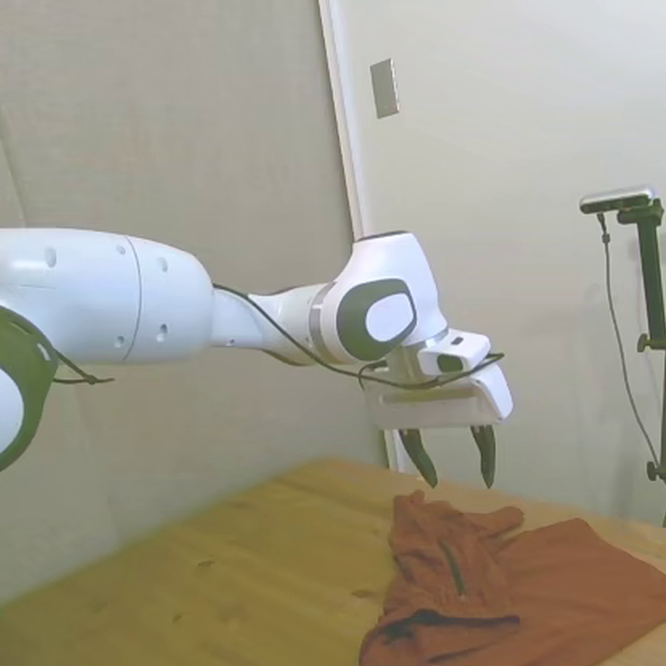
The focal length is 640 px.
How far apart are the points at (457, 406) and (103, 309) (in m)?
0.43
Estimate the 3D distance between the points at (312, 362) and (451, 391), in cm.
17.4
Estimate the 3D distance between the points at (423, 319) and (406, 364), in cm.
5.9
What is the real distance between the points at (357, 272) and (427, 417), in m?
0.22
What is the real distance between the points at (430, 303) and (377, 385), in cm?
14.6
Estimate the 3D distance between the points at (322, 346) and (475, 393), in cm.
19.7
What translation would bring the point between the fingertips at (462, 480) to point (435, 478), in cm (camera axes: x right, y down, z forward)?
-3.7, 0.0, 1.7
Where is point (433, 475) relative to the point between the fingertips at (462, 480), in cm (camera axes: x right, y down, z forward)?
-3.9, -0.5, 1.4
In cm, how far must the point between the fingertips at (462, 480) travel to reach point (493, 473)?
5.0
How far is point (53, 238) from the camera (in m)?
0.47
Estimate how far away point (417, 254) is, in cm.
74.4
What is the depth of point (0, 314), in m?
0.42
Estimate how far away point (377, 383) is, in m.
0.84
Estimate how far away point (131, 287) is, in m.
0.49
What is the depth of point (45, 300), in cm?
45.5
